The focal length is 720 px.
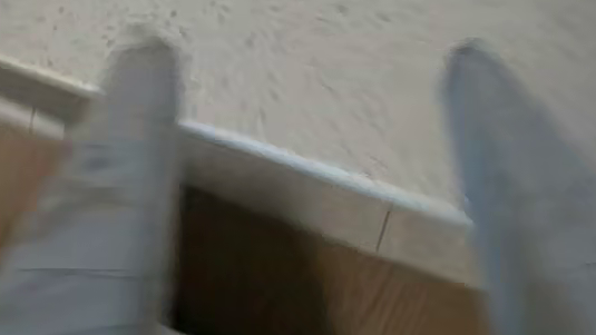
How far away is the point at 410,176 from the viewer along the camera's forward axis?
0.858 feet

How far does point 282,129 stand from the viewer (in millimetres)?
267

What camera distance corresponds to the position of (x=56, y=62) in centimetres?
27.6

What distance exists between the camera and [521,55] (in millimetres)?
261

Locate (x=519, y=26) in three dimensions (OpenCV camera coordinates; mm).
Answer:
(80, -52, 263)

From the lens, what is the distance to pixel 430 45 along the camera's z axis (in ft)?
0.870

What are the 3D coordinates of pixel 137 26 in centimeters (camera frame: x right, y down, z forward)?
(-6.3, -5.5, 27.4)

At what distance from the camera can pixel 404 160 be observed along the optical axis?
0.860 feet

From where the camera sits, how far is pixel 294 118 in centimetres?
26.7

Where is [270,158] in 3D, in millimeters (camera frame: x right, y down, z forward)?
(-11, -4, 270)

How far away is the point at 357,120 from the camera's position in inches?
10.43

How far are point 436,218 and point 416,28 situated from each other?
0.070 metres

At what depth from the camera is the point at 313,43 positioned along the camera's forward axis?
269 millimetres
